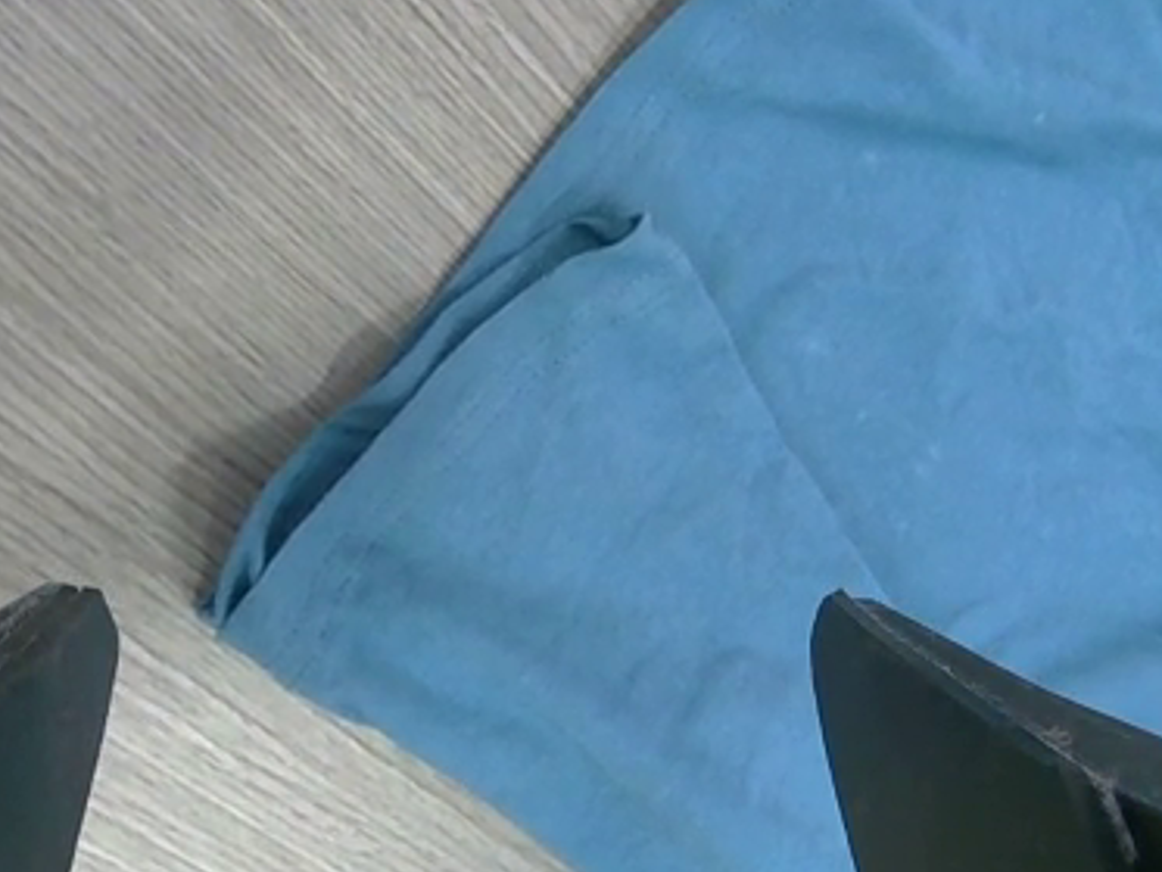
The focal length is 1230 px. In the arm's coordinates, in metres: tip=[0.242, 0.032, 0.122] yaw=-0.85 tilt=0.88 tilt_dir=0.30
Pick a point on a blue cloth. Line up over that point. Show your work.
Blue cloth: at (1001, 275)
Spot straight below the gripper: (250, 513)
Offset right in the picture ≈ 0.213 m
Offset up in the picture ≈ 0.051 m
Picture right, in the arm's axes = (cos(yaw), sin(yaw)) = (cos(-0.85), sin(-0.85)) = (0.660, -0.751)
Picture up, in the arm's axes = (-sin(yaw), cos(yaw)) = (0.751, 0.660)
Move = offset right × picture right + offset up × picture up = 0.213 × (0.660, -0.751) + 0.051 × (0.751, 0.660) = (0.179, -0.126) m
Goal = tip + move = (0.242, 0.032) + (0.179, -0.126) = (0.421, -0.094) m
Distance to move = √(0.179² + (-0.126)²) = 0.219 m
Lined up before the move (within 0.02 m)? 0.219 ≥ 0.02, so no
